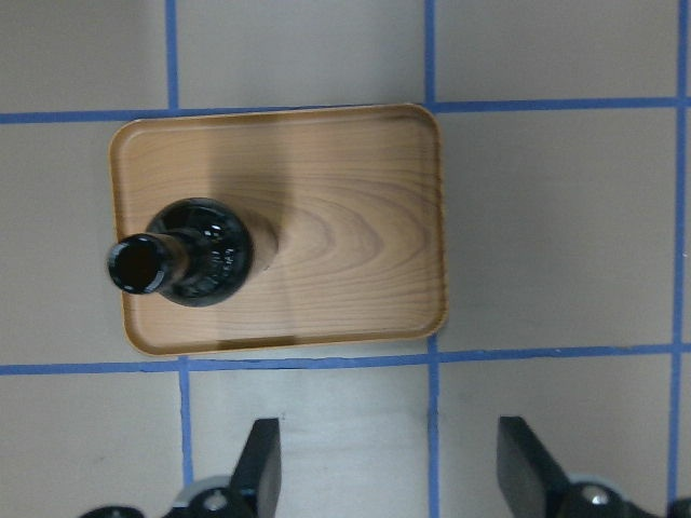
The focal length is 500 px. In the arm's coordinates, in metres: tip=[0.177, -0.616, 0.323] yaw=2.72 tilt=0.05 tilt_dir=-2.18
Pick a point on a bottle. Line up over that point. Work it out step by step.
Bottle: pixel (198, 253)
Going straight down, the gripper lands at: (358, 300)
Gap right in the picture ≈ -0.096 m
Gap up in the picture ≈ 0.056 m
Picture right, in the arm's axes = (cos(yaw), sin(yaw)) = (cos(2.72), sin(2.72)) = (-0.912, 0.409)
Picture up, in the arm's axes = (-sin(yaw), cos(yaw)) = (-0.409, -0.912)
Move = gap right · picture right + gap up · picture up = -0.096 · (-0.912, 0.409) + 0.056 · (-0.409, -0.912) = (0.065, -0.090) m
Goal = tip + move = (0.177, -0.616) + (0.065, -0.090) = (0.242, -0.706) m
Length of the move = √(0.065² + (-0.090)²) = 0.111 m
Lined up before moving (within 0.02 m)? 0.111 ≥ 0.02, so no
